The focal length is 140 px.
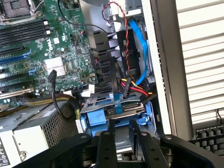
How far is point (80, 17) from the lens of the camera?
0.325m

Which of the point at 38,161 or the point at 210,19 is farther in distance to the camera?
the point at 210,19

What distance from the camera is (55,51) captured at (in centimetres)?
33.5

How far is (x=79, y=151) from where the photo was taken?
94 millimetres

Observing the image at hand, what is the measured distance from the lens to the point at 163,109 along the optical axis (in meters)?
0.204

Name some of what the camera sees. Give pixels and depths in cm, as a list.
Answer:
- small silver heat sink [55, 65]: 33.4 cm
- disk [99, 117]: 21.8 cm
- green motherboard [52, 45]: 33.4 cm

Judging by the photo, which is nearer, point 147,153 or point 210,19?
point 147,153

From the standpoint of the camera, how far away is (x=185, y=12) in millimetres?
348

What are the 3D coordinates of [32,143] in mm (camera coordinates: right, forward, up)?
(-125, 213, -91)

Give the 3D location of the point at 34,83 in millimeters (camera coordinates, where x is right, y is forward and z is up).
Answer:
(-196, 347, 5)

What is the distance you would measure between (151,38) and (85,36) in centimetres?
18.7

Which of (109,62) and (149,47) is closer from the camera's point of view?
(149,47)

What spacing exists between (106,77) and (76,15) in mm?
175

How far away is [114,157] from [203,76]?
15.65 inches

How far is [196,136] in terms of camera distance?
367 millimetres

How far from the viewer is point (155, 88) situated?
205mm

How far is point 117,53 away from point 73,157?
0.668 ft

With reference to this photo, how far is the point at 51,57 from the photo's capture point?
33.8 cm
